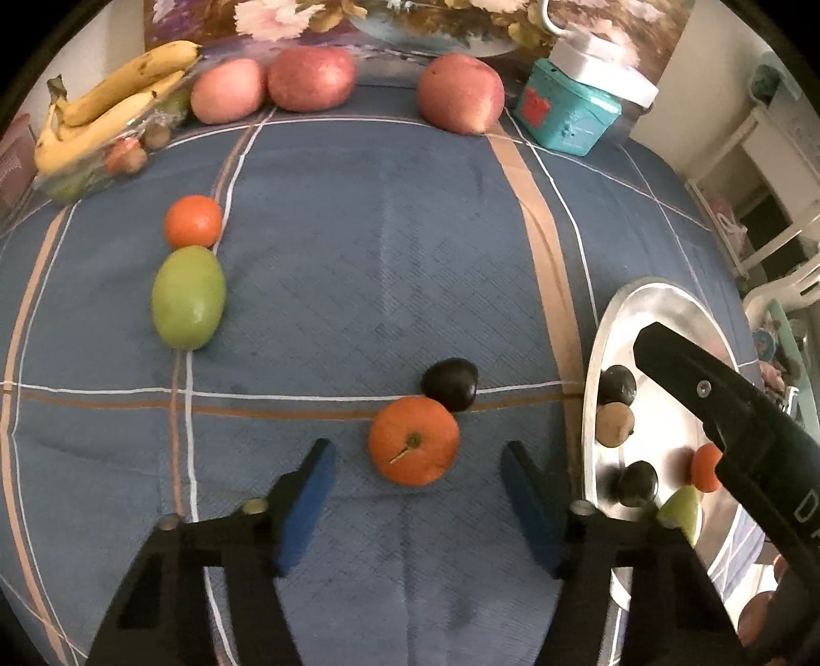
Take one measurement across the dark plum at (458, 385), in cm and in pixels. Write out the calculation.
Real span ~ 2.4 cm
Opposite edges: (429, 367), (475, 396)
Apparent span = sqrt((475 - 429)**2 + (396 - 367)**2) = 54 px
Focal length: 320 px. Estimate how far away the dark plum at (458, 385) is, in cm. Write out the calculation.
Depth = focal length * real span / apparent span = 320 * 2.4 / 54 = 14.2 cm
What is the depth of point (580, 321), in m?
0.18
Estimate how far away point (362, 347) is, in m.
0.15
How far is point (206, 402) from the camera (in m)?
0.13
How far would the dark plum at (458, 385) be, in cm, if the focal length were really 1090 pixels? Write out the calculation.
Depth = focal length * real span / apparent span = 1090 * 2.4 / 54 = 48.4 cm
